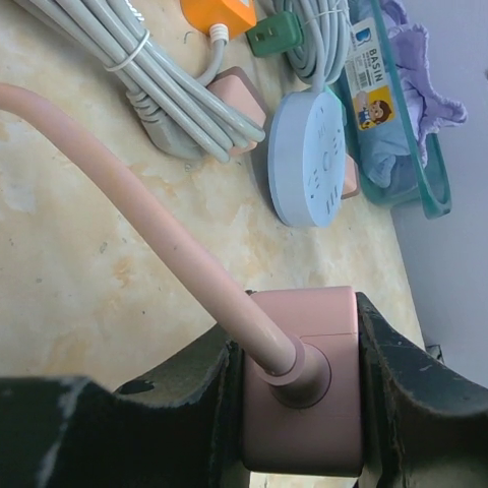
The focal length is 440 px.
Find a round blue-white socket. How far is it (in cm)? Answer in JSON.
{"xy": [306, 134], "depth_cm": 31.4}
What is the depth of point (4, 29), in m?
0.182
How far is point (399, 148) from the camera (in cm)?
54.3
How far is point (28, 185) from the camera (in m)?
0.176
